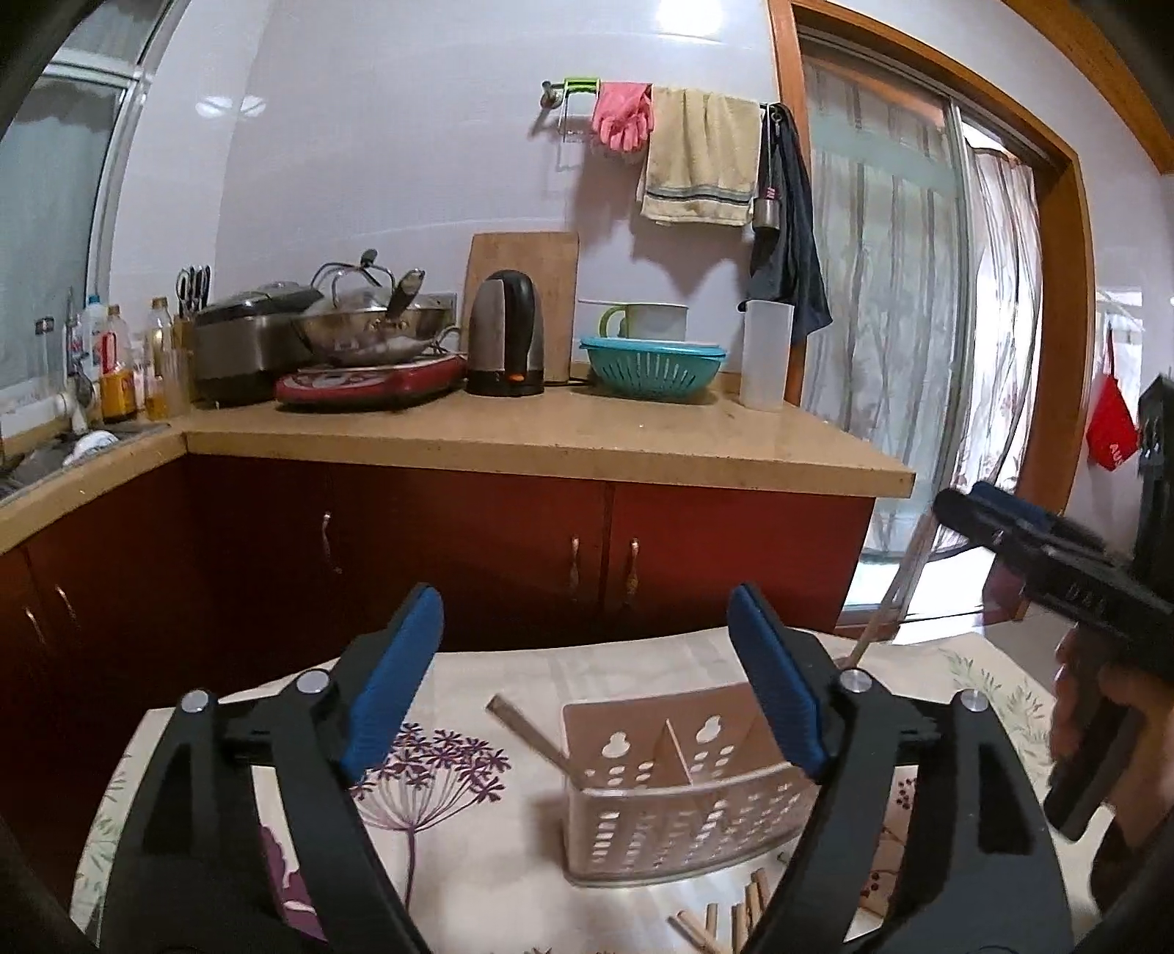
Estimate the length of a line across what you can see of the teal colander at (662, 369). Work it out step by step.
True size ≈ 23.1 cm
Edges: (591, 365), (716, 373)
Size in the image = √((716 - 591)² + (373 - 365)²) = 125 px
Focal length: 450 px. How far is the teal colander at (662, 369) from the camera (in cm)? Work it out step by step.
Depth = focal length · true size / size in the image = 450 · 23.1 / 125 = 83.2 cm
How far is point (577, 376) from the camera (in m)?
1.01
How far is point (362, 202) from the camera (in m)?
0.93
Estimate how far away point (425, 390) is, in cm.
70.8
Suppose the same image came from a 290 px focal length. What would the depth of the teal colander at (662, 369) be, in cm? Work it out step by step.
Depth = focal length · true size / size in the image = 290 · 23.1 / 125 = 53.6 cm
